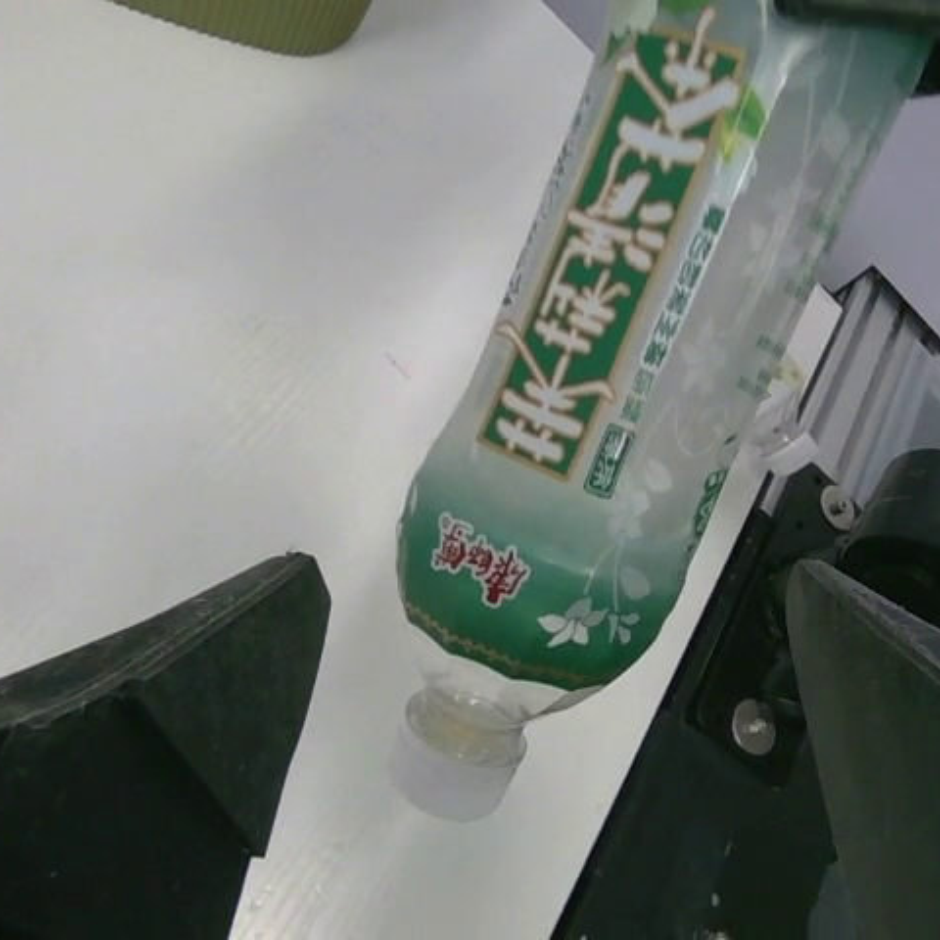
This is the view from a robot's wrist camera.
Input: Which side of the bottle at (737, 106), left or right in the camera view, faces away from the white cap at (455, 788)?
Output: right
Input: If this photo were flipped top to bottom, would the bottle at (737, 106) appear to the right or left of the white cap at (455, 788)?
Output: right
